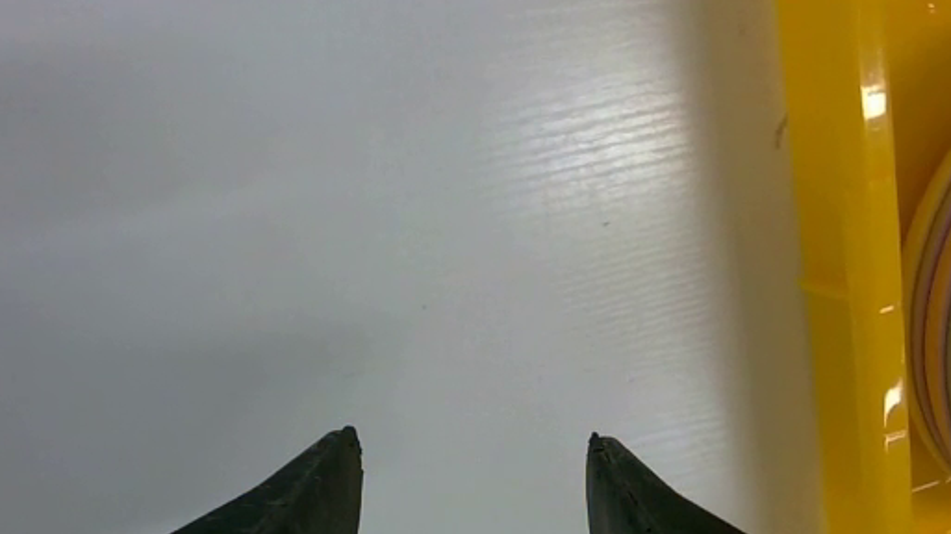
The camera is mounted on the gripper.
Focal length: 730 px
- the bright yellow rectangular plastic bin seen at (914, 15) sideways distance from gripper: 0.153 m to the right
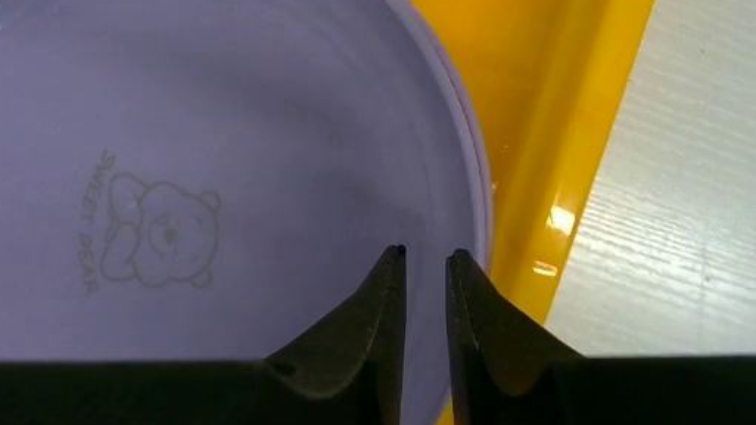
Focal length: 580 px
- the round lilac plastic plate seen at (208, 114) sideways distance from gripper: 0.065 m to the left
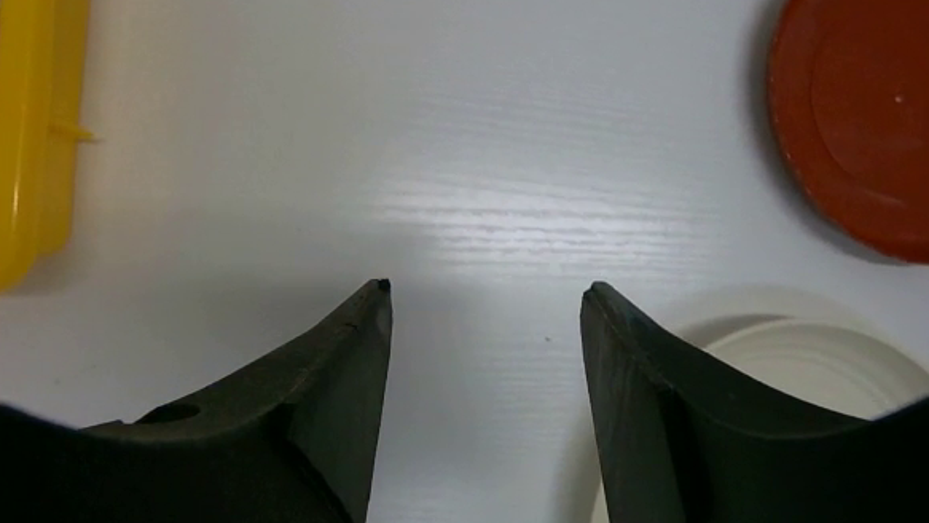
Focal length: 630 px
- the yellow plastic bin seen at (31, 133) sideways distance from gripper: 0.151 m to the left
